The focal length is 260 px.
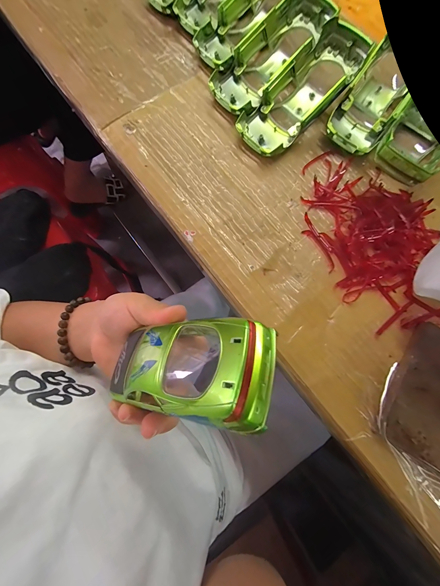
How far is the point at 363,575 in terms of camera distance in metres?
0.382

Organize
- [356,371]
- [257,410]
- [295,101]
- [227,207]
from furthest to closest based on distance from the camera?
1. [295,101]
2. [227,207]
3. [356,371]
4. [257,410]

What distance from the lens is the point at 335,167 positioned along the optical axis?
25.6 cm

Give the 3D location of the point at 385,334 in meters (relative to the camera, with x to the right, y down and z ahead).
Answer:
(0.139, 0.035, 0.220)

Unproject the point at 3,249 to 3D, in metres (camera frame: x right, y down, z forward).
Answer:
(-0.449, -0.088, 0.515)

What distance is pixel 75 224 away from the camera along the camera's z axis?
3.065 feet

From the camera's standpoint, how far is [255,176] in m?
0.255

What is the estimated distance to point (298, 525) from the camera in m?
0.689

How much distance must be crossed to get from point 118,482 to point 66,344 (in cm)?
13.0

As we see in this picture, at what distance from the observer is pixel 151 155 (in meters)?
0.253

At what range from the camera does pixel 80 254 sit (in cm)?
53.5

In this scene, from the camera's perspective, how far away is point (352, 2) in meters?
0.313

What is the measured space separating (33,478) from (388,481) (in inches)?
9.57

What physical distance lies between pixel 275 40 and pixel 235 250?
0.234m

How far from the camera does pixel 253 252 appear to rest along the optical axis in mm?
235

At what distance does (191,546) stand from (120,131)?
37.7cm

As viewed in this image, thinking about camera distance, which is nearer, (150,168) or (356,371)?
(356,371)

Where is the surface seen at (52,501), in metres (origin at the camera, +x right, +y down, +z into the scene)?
(-0.104, 0.130, 0.152)

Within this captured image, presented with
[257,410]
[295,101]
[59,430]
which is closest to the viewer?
[257,410]

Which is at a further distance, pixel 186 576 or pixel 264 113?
pixel 264 113

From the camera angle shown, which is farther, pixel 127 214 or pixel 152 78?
pixel 127 214

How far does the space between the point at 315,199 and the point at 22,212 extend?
0.572 metres

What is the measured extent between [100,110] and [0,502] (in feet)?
1.094
